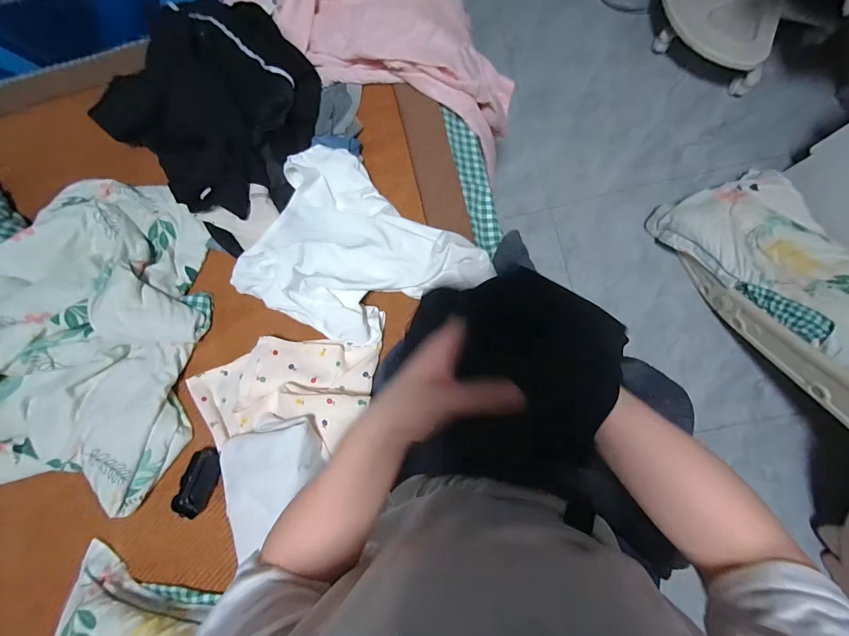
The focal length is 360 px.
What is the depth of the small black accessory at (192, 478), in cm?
62.7
